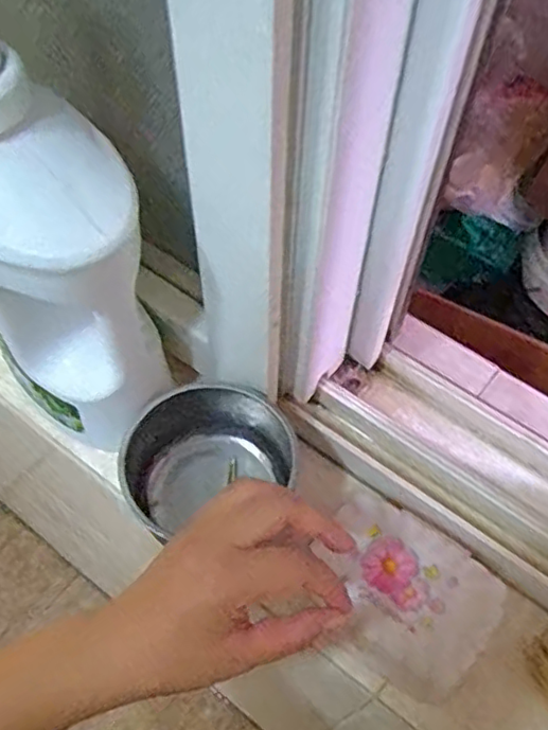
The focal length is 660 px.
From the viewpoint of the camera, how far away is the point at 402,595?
0.36 meters

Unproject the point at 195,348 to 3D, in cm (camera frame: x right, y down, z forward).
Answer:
(-5.1, -0.9, 43.0)

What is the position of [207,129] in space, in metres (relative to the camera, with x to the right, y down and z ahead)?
(-0.030, -0.099, 0.302)

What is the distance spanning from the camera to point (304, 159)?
0.29 meters

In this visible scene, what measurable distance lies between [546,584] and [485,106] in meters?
0.99

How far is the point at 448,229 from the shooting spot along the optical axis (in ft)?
4.13

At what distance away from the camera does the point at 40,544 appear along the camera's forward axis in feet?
4.85

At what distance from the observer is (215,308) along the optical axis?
0.39 meters

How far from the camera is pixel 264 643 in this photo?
28.8 cm

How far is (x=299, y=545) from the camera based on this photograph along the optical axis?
295mm

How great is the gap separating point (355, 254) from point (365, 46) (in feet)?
0.39

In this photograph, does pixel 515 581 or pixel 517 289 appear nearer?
pixel 515 581

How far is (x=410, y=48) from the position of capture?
0.949 ft

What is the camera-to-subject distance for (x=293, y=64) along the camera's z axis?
0.823 ft

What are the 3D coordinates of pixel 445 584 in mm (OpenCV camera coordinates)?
(94, 122, 359)

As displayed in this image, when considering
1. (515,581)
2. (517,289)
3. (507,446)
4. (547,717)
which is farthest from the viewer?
(517,289)

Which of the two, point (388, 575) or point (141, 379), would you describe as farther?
point (141, 379)

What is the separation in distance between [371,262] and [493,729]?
0.897 feet

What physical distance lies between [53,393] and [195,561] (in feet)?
0.54

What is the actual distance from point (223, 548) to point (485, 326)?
0.53 meters

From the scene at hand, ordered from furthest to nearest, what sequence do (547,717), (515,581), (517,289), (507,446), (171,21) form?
(517,289), (507,446), (515,581), (547,717), (171,21)

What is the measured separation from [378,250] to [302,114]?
0.392 ft

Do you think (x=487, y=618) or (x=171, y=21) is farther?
(x=487, y=618)
